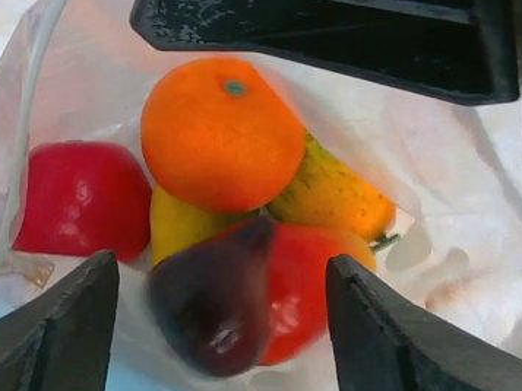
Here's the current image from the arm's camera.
please estimate depth for the yellow fruit at (x=326, y=196)
(in centimetres) 26.6 cm.
Is the dark maroon fruit at (x=206, y=291)'s width under 7.9 cm? True or false? True.
I'd like the distance from the camera to the dark maroon fruit at (x=206, y=291). (in centimetres) 19.2 cm.
